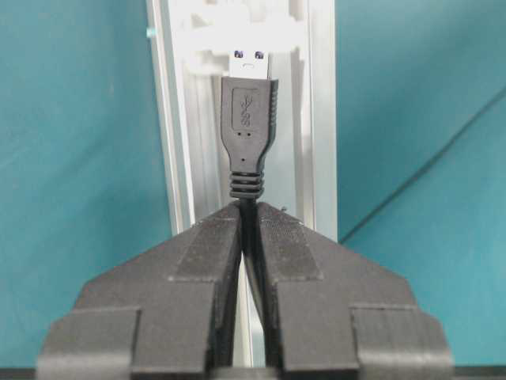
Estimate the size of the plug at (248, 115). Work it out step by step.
True size ≈ 4.3 cm
Edge pixels: (246, 198), (250, 50)
Apparent size = √((250 − 246)² + (198 − 50)²) = 148 px
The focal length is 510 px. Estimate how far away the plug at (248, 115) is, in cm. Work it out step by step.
Depth = focal length × true size ÷ apparent size = 510 × 4.3 ÷ 148 = 14.8 cm
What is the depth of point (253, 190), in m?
0.155
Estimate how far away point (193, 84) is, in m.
0.164
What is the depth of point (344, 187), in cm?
23.4
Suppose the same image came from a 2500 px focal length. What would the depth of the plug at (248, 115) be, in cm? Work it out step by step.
Depth = focal length × true size ÷ apparent size = 2500 × 4.3 ÷ 148 = 72.6 cm
